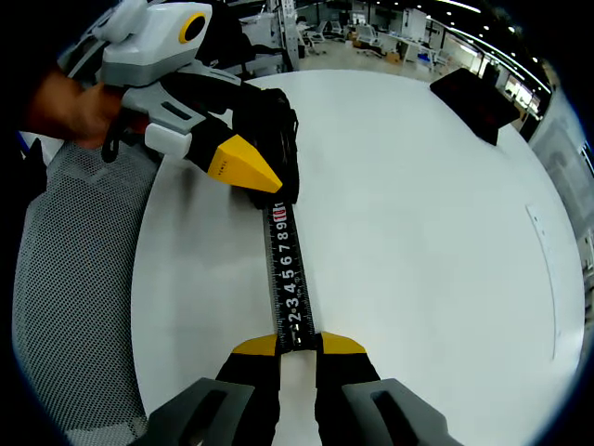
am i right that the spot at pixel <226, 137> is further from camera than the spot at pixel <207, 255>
Nope.
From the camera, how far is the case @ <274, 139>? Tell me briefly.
Looks like 13.4 cm.
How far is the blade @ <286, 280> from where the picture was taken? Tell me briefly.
Close to 12.0 cm.
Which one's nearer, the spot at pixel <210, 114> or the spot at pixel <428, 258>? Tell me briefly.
The spot at pixel <210, 114> is in front.
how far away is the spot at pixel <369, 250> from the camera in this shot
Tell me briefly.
Estimated at 14.9 cm.
